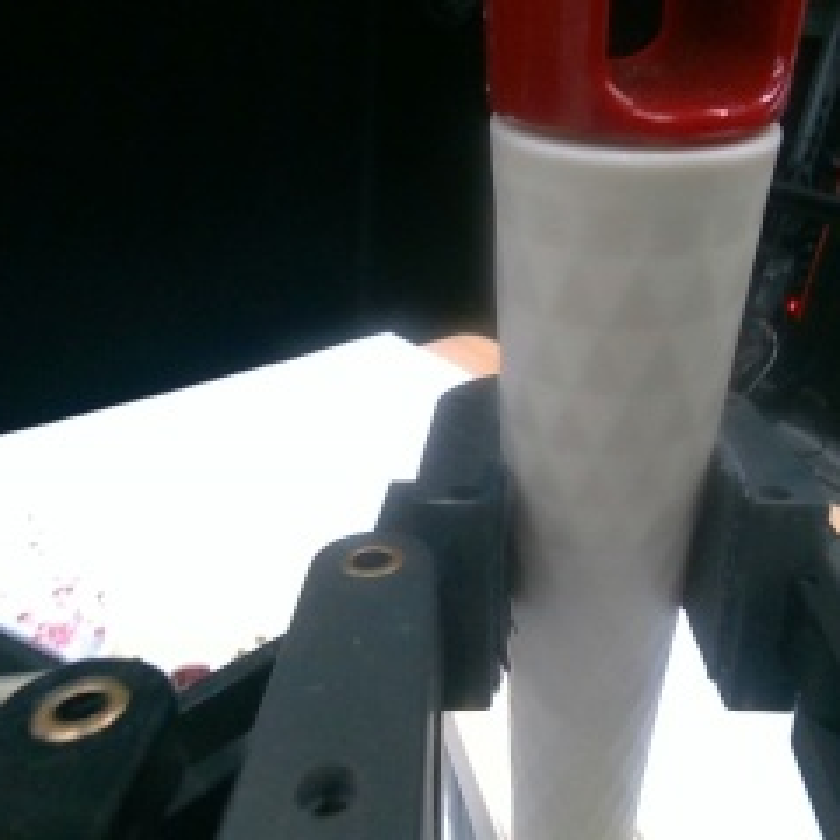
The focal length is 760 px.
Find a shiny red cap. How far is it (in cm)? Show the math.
Position in the image: (645, 61)
Edges: (488, 73), (792, 73)
Size in the image = 792 - 488 = 304 px
Physical size ≈ 2.6 cm
Depth = focal length * physical size / size in the image = 760 * 2.6 / 304 = 6.5 cm
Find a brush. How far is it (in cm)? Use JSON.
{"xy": [628, 383], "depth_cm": 7.2}
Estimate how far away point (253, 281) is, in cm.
127.1
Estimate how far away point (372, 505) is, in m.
0.43
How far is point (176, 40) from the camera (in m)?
1.03
